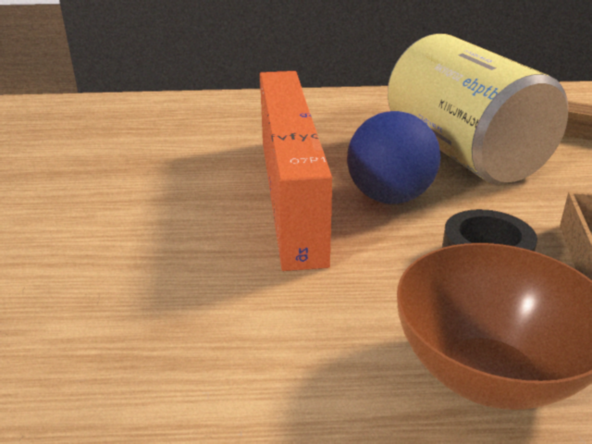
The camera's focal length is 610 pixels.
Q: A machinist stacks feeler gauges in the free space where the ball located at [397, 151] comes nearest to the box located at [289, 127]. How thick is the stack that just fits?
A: approx. 2.2 cm
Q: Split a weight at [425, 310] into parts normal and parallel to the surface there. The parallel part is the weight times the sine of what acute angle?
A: approx. 55 degrees
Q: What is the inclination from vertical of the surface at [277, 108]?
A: approx. 90 degrees
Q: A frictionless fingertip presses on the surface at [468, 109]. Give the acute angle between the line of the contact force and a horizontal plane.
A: approx. 26 degrees
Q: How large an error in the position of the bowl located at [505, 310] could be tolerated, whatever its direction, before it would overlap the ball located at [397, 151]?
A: approx. 8.4 cm
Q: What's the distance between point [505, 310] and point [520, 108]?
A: approx. 14.9 cm
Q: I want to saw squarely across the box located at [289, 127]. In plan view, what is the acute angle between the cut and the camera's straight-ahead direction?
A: approx. 84 degrees
